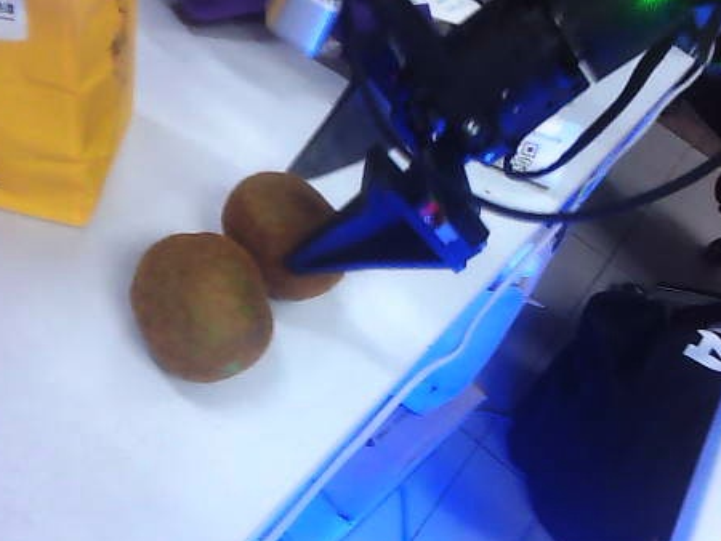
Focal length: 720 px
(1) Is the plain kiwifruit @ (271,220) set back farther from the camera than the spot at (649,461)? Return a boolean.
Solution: False
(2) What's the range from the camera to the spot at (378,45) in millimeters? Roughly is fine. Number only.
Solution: 306
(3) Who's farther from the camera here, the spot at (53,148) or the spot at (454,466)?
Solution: spot at (454,466)
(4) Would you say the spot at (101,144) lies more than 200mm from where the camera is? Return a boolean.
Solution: True
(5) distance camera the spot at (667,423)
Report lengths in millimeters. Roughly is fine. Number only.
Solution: 1002
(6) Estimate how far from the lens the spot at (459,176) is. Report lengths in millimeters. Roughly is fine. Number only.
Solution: 297
